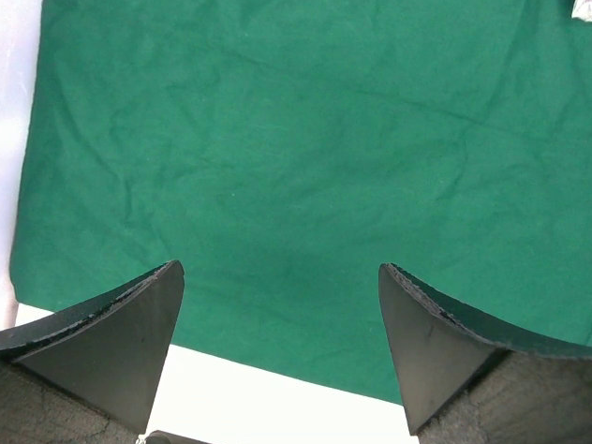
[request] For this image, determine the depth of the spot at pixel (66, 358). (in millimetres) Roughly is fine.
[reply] 73 mm
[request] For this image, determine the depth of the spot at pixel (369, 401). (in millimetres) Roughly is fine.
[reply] 383 mm
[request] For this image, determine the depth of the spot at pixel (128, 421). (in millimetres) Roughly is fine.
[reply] 100 mm
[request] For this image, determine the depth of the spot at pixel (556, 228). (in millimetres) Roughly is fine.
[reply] 355 mm
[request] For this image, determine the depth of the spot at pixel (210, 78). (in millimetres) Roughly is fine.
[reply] 340 mm
